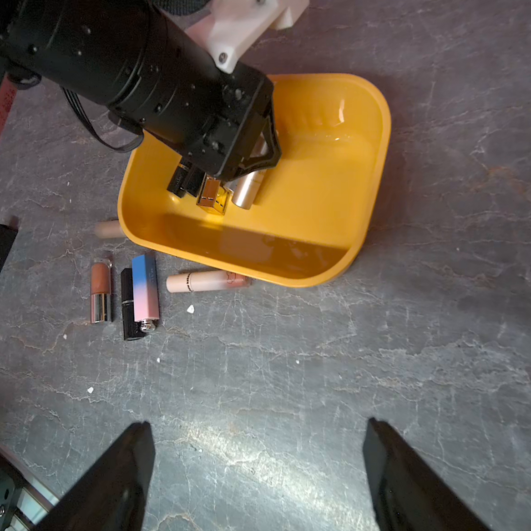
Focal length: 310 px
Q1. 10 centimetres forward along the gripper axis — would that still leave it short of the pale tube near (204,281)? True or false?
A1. true

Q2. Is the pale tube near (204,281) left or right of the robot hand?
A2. left

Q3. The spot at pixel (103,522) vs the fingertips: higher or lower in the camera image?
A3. lower

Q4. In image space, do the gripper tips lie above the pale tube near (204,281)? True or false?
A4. false

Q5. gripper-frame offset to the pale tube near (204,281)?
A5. left: 5.3 centimetres / down: 6.4 centimetres / forward: 21.0 centimetres

